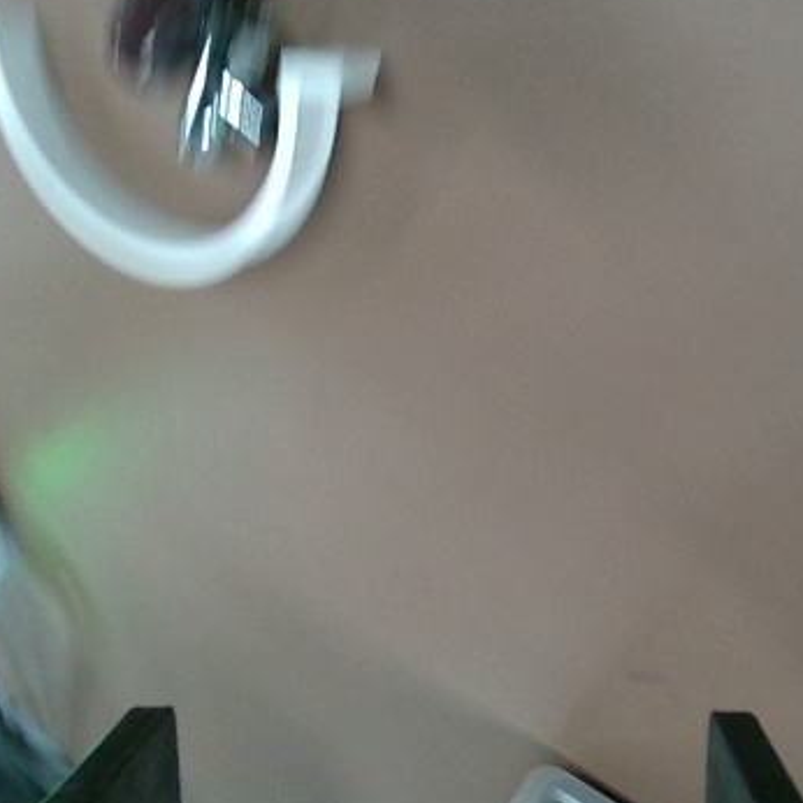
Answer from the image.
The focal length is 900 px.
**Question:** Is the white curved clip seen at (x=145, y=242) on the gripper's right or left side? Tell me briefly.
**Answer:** Should be left.

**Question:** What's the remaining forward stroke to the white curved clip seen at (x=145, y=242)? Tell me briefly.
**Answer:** Looks like 22.5 centimeters.

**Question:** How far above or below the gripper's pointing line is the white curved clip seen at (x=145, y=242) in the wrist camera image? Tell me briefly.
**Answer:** 11.8 centimeters up in the wrist view.

